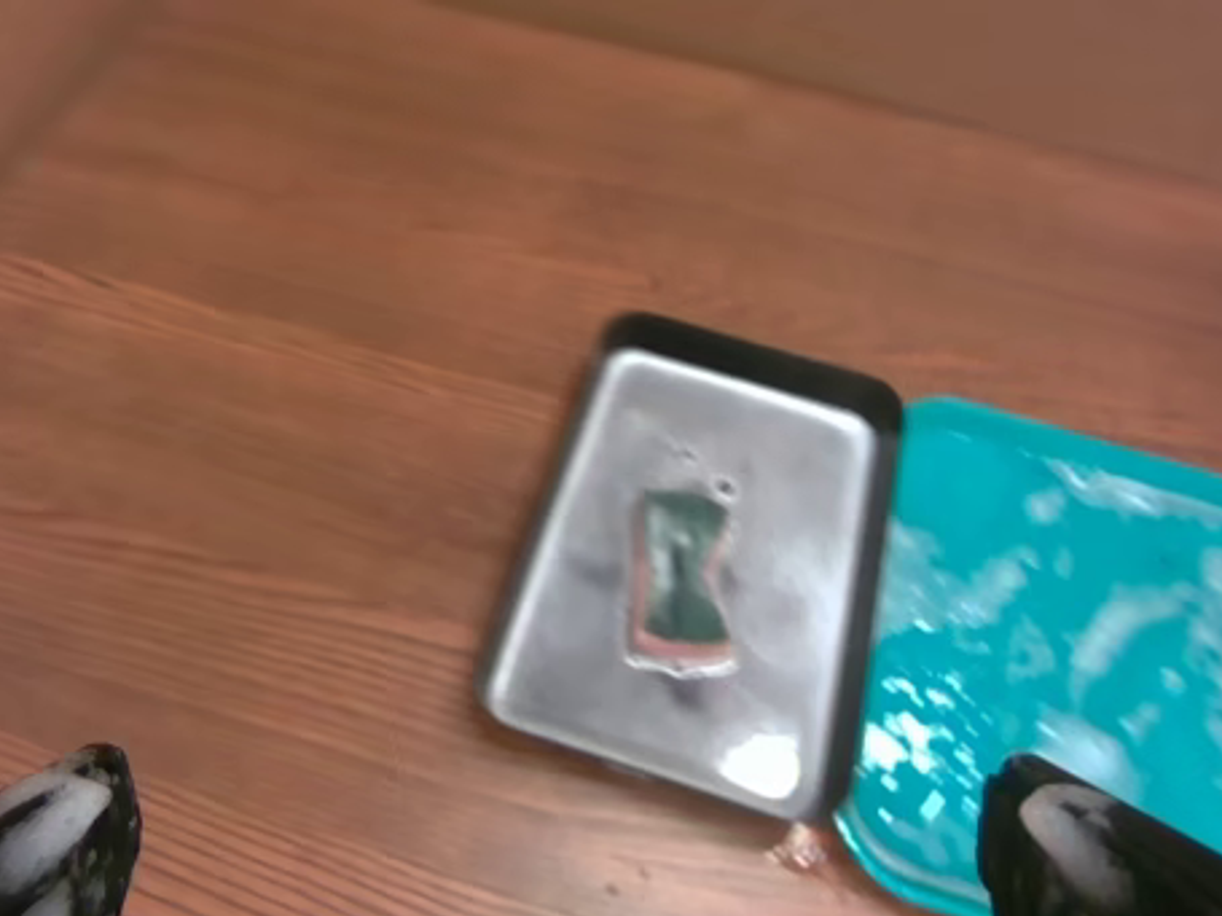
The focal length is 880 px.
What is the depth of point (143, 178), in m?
0.623
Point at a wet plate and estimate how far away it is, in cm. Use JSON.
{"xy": [675, 656], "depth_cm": 45.7}
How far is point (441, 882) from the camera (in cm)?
41.3
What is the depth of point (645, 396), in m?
0.542
